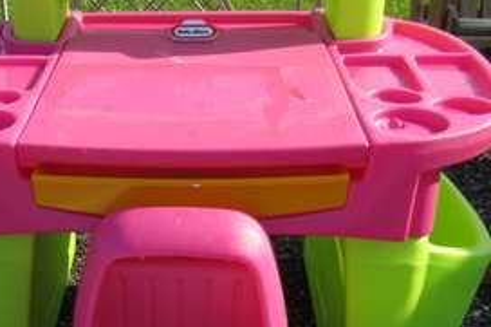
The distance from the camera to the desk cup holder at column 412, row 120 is 1.72 metres.
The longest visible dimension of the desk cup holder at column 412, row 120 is 0.09 metres.
